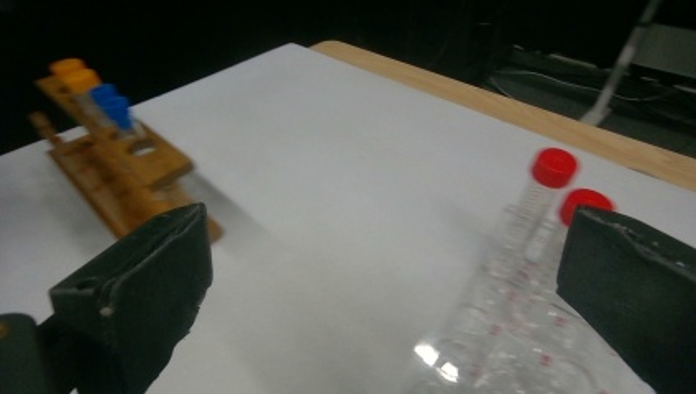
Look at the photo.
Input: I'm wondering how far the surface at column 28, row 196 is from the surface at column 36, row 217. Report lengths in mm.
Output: About 40 mm.
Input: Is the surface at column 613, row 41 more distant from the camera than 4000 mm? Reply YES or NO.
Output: NO.
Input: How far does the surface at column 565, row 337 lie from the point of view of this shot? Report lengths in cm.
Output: About 23.6 cm.
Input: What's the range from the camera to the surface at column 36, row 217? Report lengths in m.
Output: About 0.339 m.
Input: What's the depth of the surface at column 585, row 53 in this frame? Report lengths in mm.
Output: About 1839 mm.
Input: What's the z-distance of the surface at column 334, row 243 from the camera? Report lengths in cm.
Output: About 30.8 cm.
